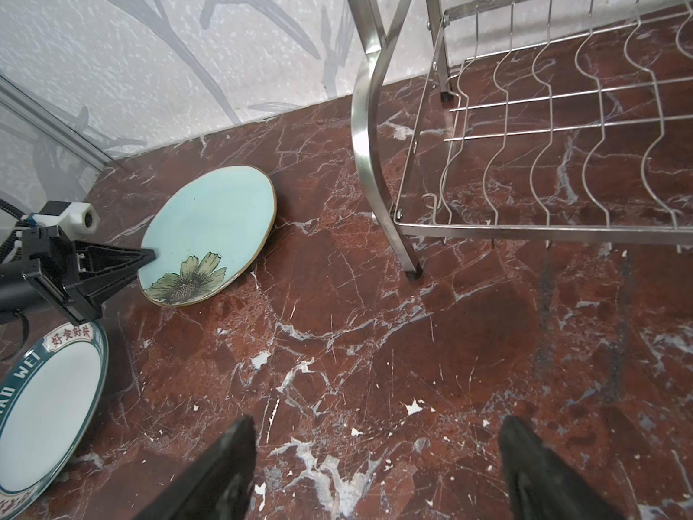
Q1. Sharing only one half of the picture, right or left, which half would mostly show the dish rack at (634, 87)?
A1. right

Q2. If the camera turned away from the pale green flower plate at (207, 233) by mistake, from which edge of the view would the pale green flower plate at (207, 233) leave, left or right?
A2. left

